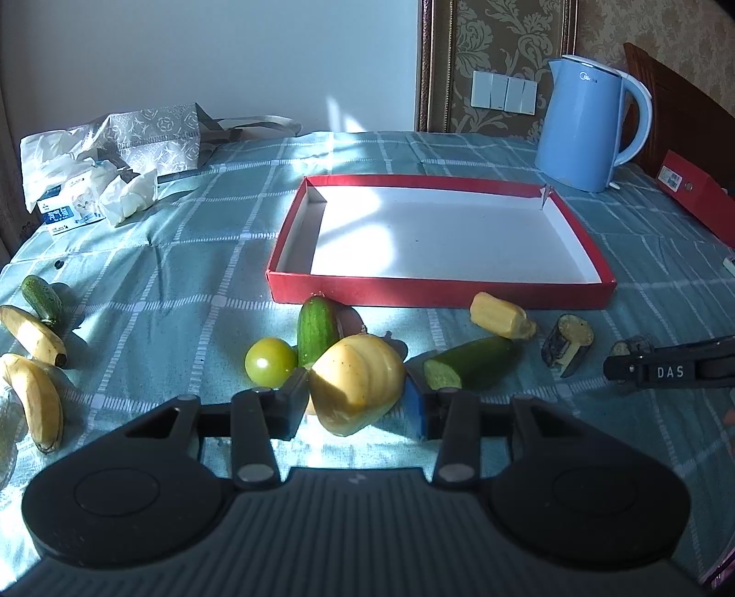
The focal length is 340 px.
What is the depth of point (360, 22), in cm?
59.0
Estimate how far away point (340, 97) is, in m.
0.729
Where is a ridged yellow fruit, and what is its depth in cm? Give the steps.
Pixel: (356, 382)
Opposite edges: (314, 409), (397, 354)
Span in pixels = sqrt((397 - 314)**2 + (409 - 354)**2) = 100 px
True span ~ 4.2 cm
Depth = focal length * true span / span in pixels = 340 * 4.2 / 100 = 14.3 cm
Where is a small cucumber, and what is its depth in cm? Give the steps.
Pixel: (320, 330)
Opposite edges: (297, 332), (341, 332)
Span in pixels = 341 - 297 = 44 px
True span ~ 3.0 cm
Depth = focal length * true span / span in pixels = 340 * 3.0 / 44 = 23.2 cm
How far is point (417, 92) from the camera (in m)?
0.659
